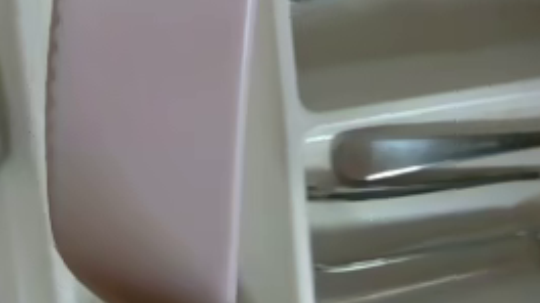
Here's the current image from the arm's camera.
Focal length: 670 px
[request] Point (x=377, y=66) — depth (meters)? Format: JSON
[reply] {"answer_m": 0.281}
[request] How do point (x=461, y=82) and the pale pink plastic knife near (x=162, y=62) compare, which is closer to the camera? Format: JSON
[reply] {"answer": "pale pink plastic knife near (x=162, y=62)"}
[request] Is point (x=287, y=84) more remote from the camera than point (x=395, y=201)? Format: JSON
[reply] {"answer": false}
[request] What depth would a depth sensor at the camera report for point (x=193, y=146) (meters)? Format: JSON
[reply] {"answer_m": 0.079}
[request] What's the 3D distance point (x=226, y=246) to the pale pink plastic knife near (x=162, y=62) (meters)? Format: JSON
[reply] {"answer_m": 0.025}
